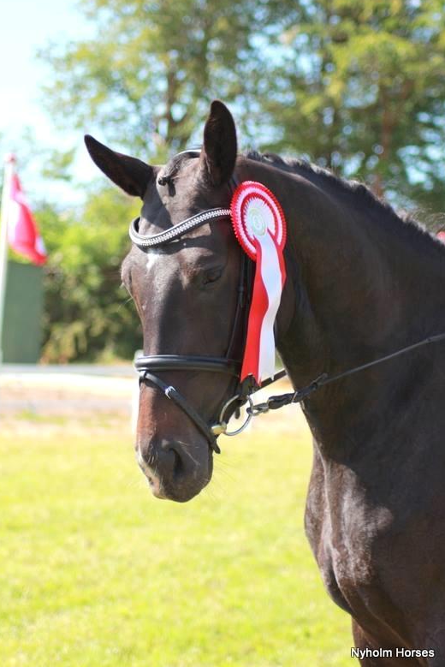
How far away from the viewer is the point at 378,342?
109 inches

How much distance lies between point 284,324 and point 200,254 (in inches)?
16.9

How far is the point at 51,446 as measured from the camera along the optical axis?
11.7 m

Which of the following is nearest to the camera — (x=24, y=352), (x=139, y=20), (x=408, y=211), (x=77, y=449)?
(x=408, y=211)

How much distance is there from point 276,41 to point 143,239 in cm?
2943

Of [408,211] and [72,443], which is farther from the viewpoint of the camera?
[72,443]

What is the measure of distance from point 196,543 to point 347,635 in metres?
2.23

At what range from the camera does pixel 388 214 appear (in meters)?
2.94

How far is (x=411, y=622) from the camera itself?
2510 millimetres

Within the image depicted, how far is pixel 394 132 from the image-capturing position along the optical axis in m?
28.9

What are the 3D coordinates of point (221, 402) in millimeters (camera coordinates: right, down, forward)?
(-4, 224, 2436)

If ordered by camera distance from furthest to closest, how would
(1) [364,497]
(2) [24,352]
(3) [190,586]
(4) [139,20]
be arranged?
(4) [139,20]
(2) [24,352]
(3) [190,586]
(1) [364,497]

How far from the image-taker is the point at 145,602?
223 inches

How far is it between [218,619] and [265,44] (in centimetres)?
2816

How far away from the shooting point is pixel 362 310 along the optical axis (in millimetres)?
2741

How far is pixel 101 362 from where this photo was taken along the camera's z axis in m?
31.4

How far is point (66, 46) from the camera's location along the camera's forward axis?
105ft

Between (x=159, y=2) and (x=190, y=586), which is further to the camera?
(x=159, y=2)

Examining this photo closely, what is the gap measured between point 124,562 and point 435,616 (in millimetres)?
4494

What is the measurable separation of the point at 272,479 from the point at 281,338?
746 cm

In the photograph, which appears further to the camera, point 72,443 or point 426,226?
point 72,443

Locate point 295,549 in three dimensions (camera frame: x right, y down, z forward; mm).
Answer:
(685, 2018, 7056)

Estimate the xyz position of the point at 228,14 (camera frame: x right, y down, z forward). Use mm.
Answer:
(216, -12349, 29199)
